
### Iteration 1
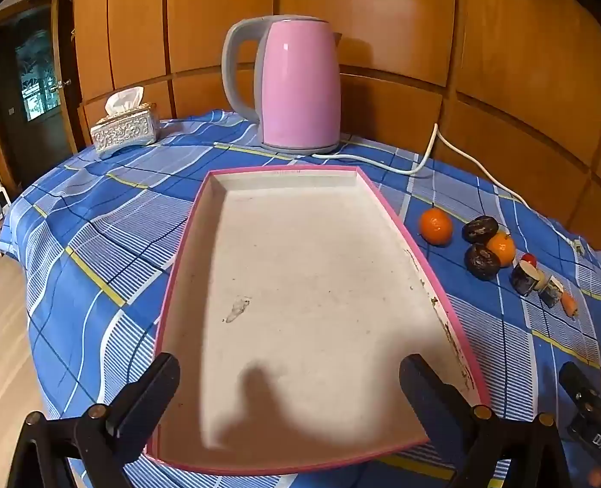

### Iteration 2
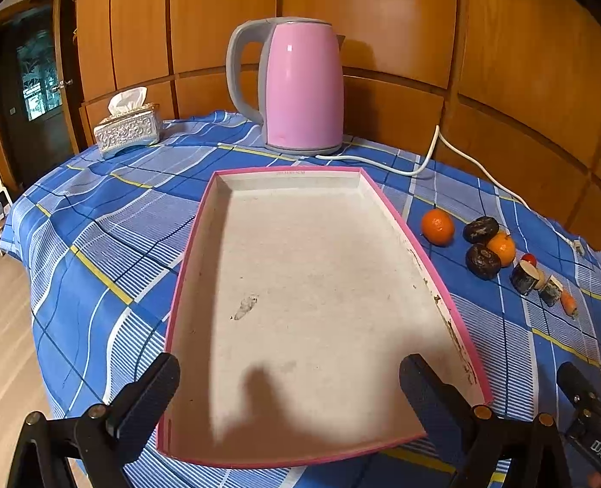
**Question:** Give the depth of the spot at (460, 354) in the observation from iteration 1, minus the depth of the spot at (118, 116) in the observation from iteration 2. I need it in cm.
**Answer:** -34.3 centimeters

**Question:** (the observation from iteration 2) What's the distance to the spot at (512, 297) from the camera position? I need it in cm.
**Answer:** 21.7 centimeters

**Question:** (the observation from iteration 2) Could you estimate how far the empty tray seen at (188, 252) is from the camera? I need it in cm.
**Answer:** 19.2 centimeters

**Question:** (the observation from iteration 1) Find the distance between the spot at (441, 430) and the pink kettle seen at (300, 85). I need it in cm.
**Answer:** 41.8 centimeters

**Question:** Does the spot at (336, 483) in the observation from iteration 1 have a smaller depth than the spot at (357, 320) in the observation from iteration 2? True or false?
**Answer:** True

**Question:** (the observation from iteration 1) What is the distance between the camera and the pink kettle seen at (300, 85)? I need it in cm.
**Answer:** 34.8 centimeters

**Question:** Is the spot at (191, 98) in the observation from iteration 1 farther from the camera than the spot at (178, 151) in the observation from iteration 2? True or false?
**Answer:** True

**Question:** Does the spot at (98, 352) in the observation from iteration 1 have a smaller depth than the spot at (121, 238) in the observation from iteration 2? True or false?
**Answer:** True

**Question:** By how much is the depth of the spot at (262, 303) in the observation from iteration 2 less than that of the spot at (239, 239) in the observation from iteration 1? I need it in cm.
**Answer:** 5.5 centimeters

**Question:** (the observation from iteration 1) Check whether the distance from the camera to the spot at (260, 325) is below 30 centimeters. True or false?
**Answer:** True

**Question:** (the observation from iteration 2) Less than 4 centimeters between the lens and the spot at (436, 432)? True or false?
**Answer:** False

